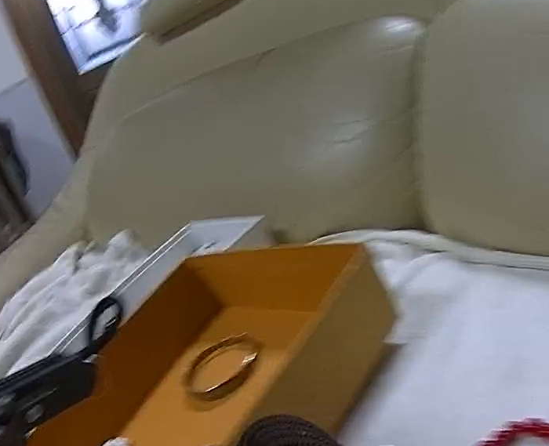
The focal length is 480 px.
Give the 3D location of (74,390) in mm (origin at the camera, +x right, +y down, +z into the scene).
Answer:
(-87, 66, 184)

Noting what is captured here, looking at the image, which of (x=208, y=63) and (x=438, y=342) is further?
(x=208, y=63)

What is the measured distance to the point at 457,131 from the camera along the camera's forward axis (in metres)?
0.40

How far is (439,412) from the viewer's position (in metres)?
0.24

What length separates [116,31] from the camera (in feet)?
9.90

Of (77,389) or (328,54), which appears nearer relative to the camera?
(77,389)

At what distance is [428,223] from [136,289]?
13.14 inches

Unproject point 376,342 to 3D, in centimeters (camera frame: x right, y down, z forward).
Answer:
(6.3, 7.4, 28.9)

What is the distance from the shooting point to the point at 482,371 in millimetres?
252

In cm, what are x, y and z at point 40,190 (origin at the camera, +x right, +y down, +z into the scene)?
(-139.5, -26.0, 265.7)

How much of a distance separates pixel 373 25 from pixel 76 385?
1.651 feet

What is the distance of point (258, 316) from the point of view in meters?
0.40

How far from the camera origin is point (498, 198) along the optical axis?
36.0cm

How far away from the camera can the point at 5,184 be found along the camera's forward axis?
1941mm

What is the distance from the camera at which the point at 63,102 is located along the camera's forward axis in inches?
109.06

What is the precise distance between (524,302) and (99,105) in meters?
1.13

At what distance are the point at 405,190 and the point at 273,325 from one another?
0.19 meters

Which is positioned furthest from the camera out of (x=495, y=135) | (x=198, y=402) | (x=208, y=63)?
(x=208, y=63)

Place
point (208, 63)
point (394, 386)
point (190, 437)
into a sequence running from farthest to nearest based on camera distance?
point (208, 63) > point (190, 437) > point (394, 386)

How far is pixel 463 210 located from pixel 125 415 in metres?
0.33

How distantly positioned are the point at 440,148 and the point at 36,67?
290.4 cm

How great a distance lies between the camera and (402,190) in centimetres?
46.6

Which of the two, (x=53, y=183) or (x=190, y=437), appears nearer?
(x=190, y=437)
